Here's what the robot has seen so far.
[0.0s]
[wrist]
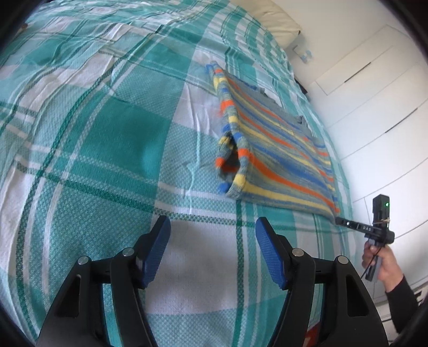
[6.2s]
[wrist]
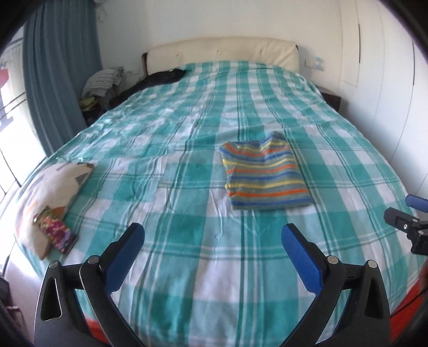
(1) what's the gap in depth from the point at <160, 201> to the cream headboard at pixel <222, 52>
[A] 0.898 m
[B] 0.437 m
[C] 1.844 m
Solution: [A] 0.898 m
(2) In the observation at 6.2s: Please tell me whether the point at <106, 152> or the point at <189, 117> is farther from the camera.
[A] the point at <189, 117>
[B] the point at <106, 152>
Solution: [A] the point at <189, 117>
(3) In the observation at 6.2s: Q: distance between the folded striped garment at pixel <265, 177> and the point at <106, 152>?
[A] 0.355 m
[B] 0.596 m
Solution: [B] 0.596 m
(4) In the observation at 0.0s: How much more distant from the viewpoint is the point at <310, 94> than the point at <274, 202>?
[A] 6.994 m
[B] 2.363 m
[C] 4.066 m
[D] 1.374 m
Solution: [D] 1.374 m
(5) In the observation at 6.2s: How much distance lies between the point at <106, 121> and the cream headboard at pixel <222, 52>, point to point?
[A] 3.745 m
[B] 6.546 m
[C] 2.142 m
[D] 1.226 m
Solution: [D] 1.226 m
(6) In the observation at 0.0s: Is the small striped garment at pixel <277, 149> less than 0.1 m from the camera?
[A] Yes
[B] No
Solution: [B] No
